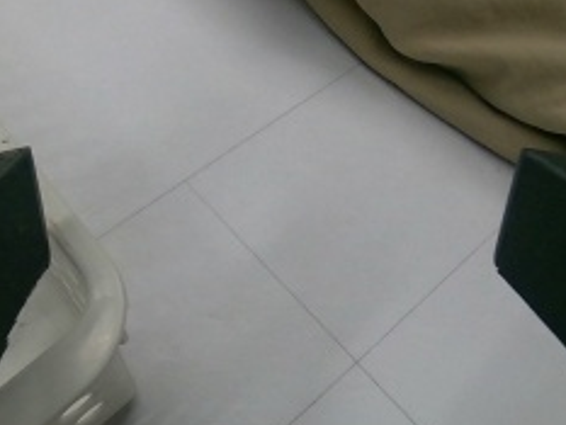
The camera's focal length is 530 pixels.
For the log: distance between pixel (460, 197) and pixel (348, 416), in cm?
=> It comes to 9.6 centimetres.
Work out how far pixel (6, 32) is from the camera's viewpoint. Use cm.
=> It's roughly 23.7 centimetres from the lens.
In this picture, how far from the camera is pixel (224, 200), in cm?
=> Maybe 20.0 centimetres.
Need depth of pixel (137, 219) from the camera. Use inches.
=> That's 7.6 inches.
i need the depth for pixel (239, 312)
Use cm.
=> Roughly 17.8 centimetres.
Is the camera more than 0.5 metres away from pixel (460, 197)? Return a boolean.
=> False
